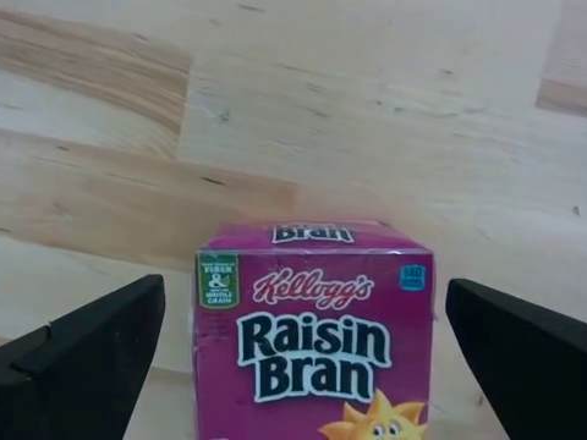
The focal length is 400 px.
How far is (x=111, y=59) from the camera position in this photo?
0.475 ft

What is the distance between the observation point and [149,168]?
15.2cm

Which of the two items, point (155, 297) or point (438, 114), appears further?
point (438, 114)

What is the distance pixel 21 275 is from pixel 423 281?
0.156 meters

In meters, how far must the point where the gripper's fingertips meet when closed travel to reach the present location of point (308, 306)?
0.012

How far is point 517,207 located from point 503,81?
48 millimetres

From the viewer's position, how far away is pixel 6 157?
150mm

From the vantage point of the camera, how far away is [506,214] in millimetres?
158

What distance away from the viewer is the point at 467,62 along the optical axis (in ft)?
0.487

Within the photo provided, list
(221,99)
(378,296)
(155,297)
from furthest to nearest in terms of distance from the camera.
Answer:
(221,99) → (378,296) → (155,297)

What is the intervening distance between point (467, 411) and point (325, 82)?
148mm

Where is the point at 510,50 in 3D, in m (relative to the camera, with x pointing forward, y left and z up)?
(0.148, -0.079, 0.062)

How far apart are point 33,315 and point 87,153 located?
7.4cm

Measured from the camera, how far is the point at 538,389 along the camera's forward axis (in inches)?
3.08

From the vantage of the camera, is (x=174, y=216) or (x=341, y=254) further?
(x=174, y=216)

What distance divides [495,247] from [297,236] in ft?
0.283

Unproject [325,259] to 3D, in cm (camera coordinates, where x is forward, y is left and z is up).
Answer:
(11.8, -0.9, -1.2)

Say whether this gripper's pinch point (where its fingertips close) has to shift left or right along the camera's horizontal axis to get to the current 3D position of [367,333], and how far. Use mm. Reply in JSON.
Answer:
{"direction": "right", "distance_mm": 19}

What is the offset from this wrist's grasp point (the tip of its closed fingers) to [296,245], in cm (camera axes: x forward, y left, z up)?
(0.9, 0.3, 1.3)

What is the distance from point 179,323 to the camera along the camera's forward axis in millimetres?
162

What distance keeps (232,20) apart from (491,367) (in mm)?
136

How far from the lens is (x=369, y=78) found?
0.148 meters

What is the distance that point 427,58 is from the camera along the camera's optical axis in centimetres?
14.8

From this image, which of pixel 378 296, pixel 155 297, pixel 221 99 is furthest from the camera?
pixel 221 99

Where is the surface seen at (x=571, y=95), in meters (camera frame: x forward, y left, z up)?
(0.151, -0.102, 0.046)

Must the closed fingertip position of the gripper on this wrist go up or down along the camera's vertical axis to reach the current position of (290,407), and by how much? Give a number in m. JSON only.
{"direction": "down", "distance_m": 0.039}
